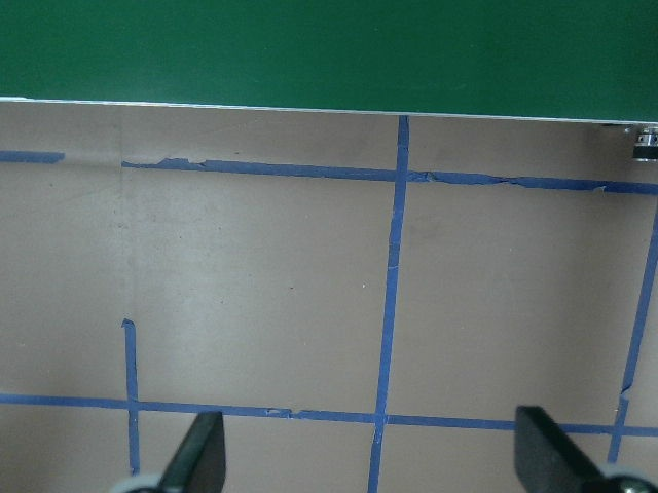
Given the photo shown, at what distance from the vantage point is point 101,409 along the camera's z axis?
47.6cm

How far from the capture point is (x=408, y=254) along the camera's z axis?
441 mm

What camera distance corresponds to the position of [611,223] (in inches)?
17.06

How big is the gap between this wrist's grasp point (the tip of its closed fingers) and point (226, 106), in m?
0.260

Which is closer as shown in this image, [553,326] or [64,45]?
[64,45]

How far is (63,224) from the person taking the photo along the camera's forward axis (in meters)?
0.437

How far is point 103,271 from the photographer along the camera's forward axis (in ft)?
1.465

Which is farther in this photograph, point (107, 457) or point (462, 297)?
point (107, 457)

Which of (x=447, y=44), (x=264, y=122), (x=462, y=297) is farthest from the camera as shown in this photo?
(x=462, y=297)

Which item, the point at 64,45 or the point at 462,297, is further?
the point at 462,297

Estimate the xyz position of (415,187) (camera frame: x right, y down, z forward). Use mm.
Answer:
(76, -53, 428)

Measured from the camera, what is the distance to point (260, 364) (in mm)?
465

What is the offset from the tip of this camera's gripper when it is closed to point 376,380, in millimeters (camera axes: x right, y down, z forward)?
(33, 73, 307)

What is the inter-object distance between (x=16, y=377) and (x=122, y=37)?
34.8 cm

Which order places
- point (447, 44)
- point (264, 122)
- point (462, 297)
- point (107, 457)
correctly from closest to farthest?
point (447, 44)
point (264, 122)
point (462, 297)
point (107, 457)

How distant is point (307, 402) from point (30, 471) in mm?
301

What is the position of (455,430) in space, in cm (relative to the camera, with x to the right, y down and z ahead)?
(12.5, 18.4, 47.7)

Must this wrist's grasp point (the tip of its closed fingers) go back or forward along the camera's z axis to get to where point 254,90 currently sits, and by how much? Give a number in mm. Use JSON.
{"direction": "forward", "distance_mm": 184}

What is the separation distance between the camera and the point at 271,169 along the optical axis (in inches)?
16.78

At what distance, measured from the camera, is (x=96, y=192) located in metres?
0.431

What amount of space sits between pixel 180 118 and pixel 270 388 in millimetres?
267

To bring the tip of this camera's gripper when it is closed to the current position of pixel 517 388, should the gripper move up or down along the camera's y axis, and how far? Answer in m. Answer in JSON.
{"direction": "down", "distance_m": 0.082}

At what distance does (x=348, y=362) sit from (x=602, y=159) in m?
0.296

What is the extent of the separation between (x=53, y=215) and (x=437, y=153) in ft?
1.152

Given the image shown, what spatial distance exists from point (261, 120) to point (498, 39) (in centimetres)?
19.9

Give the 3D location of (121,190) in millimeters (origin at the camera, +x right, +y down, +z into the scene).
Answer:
(-188, -51, 430)

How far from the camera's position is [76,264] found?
44.5cm
